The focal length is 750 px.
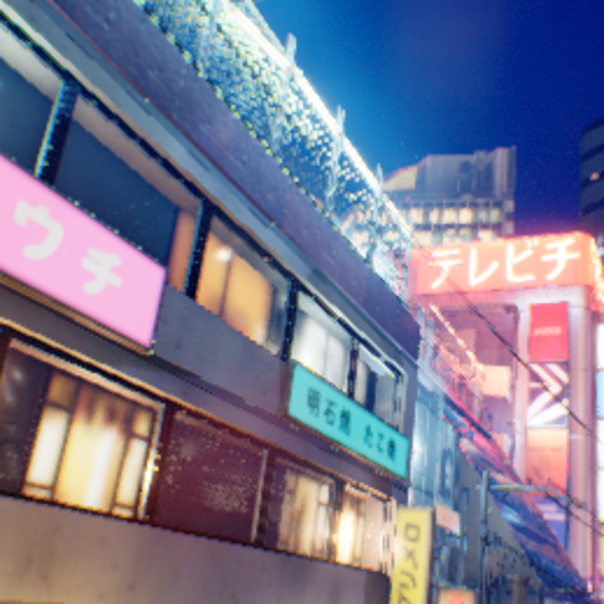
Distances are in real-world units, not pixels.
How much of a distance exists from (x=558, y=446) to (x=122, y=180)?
4236 centimetres

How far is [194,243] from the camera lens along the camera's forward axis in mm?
11566

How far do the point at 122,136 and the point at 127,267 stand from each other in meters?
1.93

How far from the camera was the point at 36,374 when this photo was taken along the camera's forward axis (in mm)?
8757

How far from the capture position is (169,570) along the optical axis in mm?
9498

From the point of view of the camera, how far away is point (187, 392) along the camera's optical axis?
1011cm

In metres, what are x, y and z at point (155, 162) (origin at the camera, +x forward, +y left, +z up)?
(10.39, 1.88, 1.83)

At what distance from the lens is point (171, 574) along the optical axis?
953 centimetres

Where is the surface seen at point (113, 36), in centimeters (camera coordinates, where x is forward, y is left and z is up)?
(933, 215, 311)

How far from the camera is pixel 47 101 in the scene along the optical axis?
30.5 ft

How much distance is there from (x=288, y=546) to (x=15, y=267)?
25.7ft

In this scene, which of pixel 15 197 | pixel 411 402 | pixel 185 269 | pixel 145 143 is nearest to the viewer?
pixel 15 197

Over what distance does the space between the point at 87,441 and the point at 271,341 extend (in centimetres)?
470

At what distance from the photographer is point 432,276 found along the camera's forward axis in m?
56.7

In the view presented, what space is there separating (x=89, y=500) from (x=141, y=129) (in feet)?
15.1

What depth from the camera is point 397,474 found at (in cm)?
1638

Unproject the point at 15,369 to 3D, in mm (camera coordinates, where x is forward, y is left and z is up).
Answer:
(8509, 3044, -767)

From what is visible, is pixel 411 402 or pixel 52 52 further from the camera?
pixel 411 402

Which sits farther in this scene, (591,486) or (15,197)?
(591,486)

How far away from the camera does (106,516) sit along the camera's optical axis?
8796 millimetres

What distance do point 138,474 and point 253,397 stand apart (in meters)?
2.17

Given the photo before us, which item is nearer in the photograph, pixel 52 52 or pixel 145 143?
pixel 52 52

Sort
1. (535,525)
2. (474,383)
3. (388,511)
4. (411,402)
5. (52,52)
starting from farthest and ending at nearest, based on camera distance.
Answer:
(474,383) > (535,525) > (411,402) > (388,511) > (52,52)
